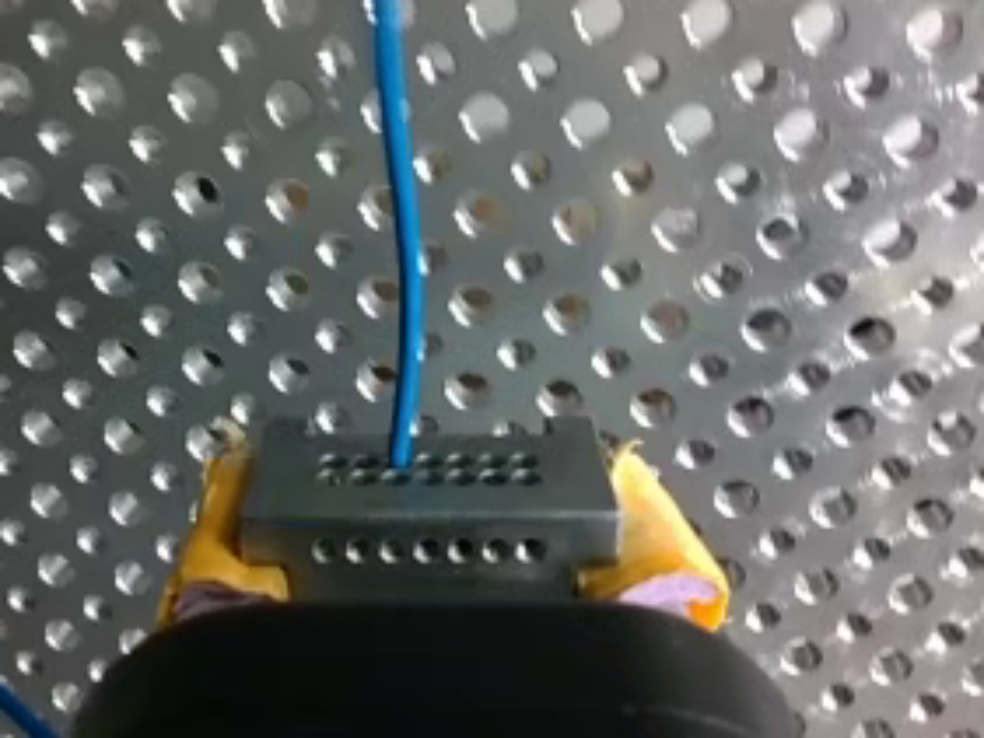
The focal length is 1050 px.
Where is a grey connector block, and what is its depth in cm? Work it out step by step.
Position in the image: (474, 526)
Endpoints: (243, 510), (614, 510)
Size in the image = 614 − 243 = 371 px
True size ≈ 4.1 cm
Depth = focal length × true size ÷ size in the image = 1050 × 4.1 ÷ 371 = 11.6 cm
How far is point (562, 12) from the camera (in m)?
0.201
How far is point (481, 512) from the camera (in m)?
0.116
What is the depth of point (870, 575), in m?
0.235
